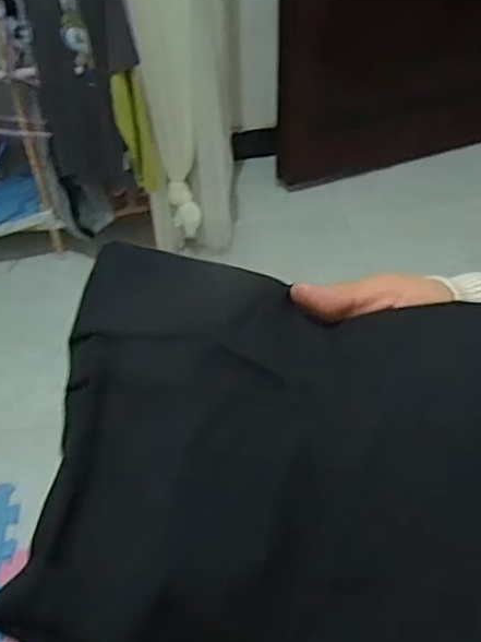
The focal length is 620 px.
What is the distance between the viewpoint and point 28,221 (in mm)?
1565

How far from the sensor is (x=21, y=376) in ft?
4.378

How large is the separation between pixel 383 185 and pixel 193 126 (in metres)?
0.660

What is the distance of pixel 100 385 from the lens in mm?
256

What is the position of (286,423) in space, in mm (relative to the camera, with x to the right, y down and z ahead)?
(20, 47, 279)

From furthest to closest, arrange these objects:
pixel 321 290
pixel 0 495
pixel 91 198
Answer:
1. pixel 91 198
2. pixel 0 495
3. pixel 321 290

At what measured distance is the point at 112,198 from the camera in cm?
152.6

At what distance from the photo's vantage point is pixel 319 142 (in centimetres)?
198.1

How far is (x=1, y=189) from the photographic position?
1569 mm

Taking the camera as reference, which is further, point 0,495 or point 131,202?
point 131,202

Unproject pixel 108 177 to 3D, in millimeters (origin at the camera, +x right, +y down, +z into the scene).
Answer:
(-314, -336, 1480)

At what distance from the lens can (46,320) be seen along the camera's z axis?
147.6 cm

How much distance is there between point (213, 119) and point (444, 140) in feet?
2.940

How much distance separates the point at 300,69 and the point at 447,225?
0.626m

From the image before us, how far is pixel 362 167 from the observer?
2055mm

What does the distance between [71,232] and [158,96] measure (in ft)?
1.297

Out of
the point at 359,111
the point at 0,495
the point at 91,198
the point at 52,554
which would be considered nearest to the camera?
the point at 52,554

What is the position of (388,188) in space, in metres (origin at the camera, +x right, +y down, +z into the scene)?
(0.433, -0.386, 1.851)

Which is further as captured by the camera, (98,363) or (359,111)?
(359,111)

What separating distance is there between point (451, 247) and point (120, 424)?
163.5 centimetres

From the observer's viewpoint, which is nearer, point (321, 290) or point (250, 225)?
point (321, 290)

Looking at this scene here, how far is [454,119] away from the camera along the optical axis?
199.8cm

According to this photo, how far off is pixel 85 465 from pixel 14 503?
0.980m
